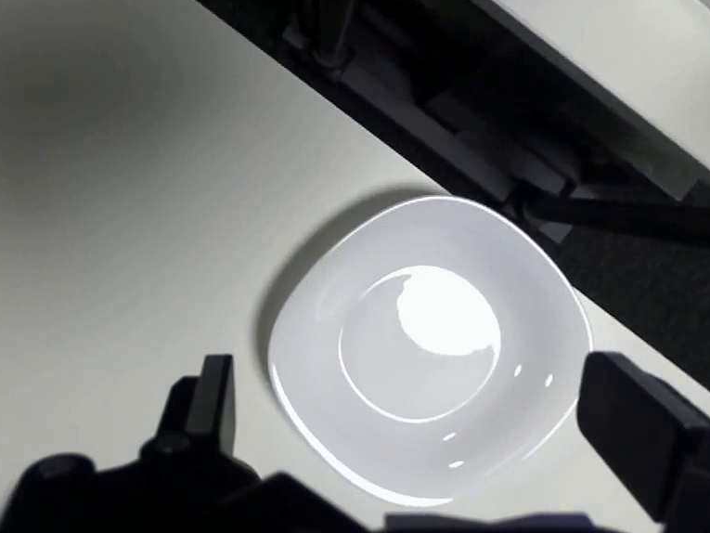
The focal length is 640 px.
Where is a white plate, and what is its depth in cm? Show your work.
Position in the image: (433, 338)
Edge pixels: (315, 450), (545, 253)
Apparent size = √((545 - 315)² + (450 - 253)²) = 303 px
True size ≈ 21.5 cm
Distance from the camera = focal length × true size / apparent size = 640 × 21.5 / 303 = 45.4 cm
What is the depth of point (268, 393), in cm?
49.6
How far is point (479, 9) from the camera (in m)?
0.462
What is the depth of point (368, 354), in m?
0.487
